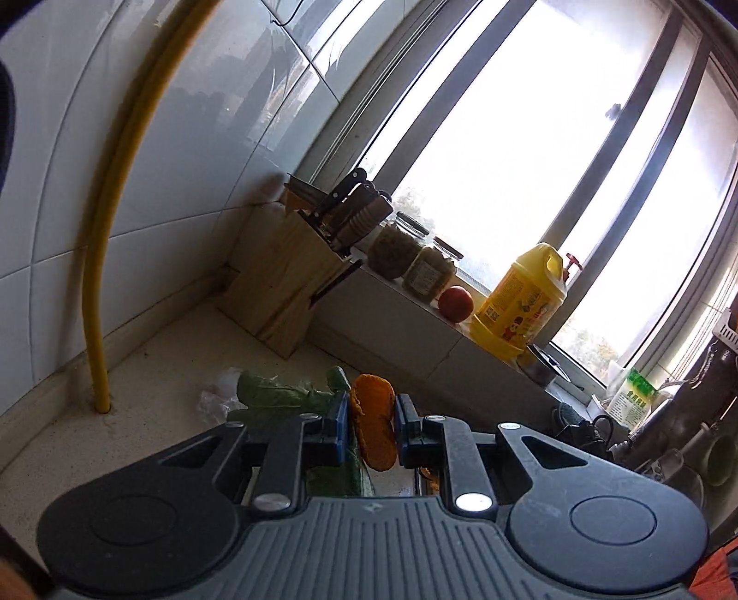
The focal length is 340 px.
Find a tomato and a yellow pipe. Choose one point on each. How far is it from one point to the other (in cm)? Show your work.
Tomato: pixel (456, 303), depth ≈ 66.1 cm
Yellow pipe: pixel (92, 286), depth ≈ 21.6 cm
Difference across the image ≈ 40.2 cm
Depth difference = 66.1 - 21.6 = 44.5 cm
Distance = sqrt(difference across the image^2 + depth difference^2) = sqrt(40.2^2 + 44.5^2) = 60.0 cm
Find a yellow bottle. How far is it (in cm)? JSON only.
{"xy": [526, 304], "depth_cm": 61.6}
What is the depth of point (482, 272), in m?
0.745
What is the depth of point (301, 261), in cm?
50.8
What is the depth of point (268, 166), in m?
0.515
